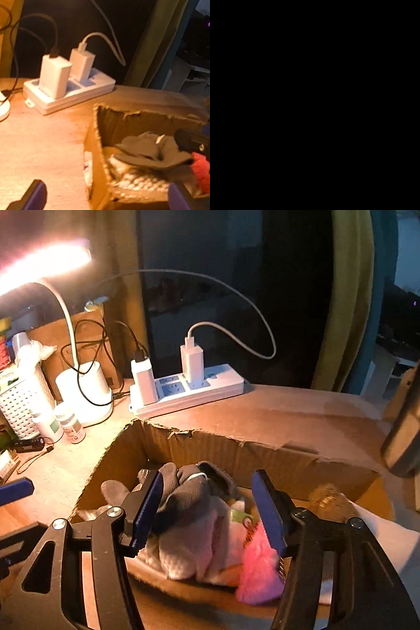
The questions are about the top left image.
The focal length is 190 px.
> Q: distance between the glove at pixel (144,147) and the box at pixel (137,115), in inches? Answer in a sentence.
The estimated distance from the box at pixel (137,115) to the glove at pixel (144,147) is 2 in.
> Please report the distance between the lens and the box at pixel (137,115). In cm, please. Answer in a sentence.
From the viewpoint of this photo, the box at pixel (137,115) is 25 cm away.
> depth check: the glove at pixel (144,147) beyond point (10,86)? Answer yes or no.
no
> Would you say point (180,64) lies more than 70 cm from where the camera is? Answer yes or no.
yes
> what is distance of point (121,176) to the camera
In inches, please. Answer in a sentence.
Point (121,176) is at a depth of 7 in.
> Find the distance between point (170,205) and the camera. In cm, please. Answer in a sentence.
From the lens, point (170,205) is about 10 cm away.
